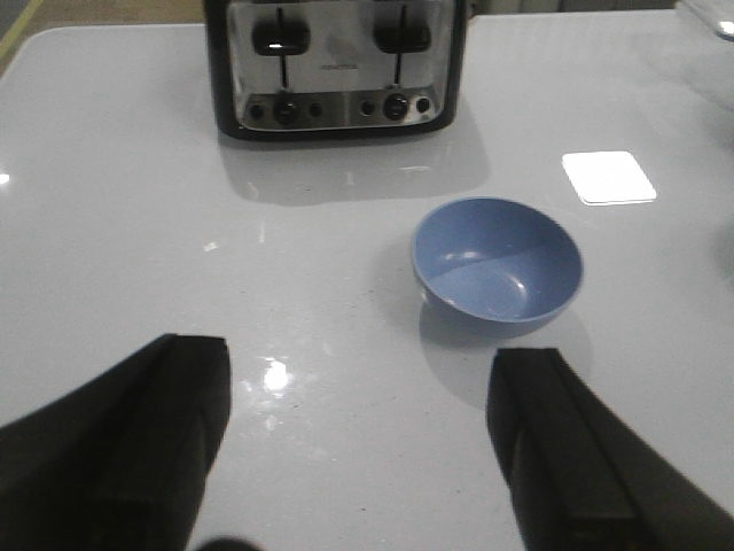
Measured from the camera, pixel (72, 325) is 0.454 metres away.
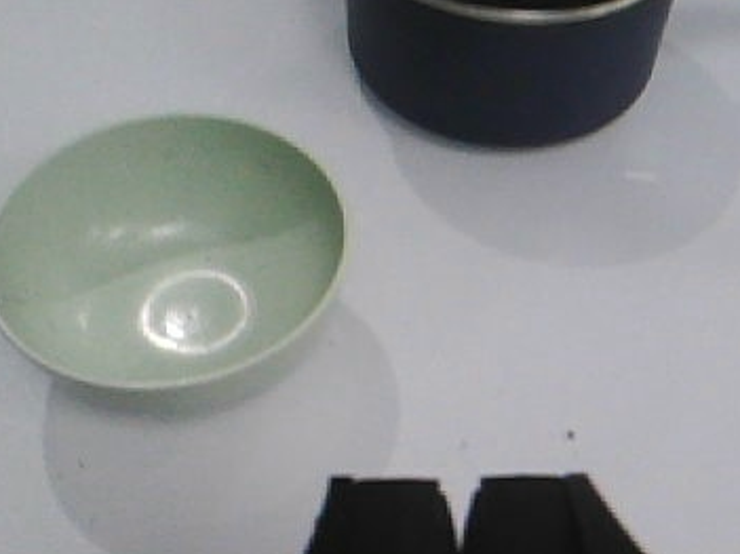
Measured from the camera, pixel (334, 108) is 0.523 metres away.
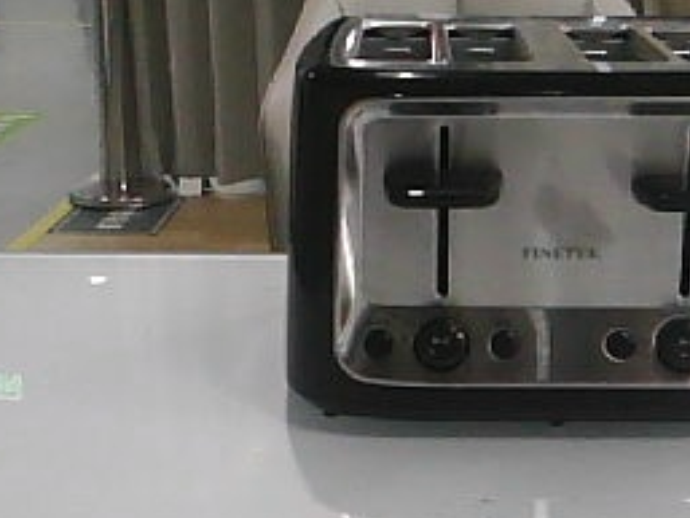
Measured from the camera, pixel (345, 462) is 0.612 metres away.
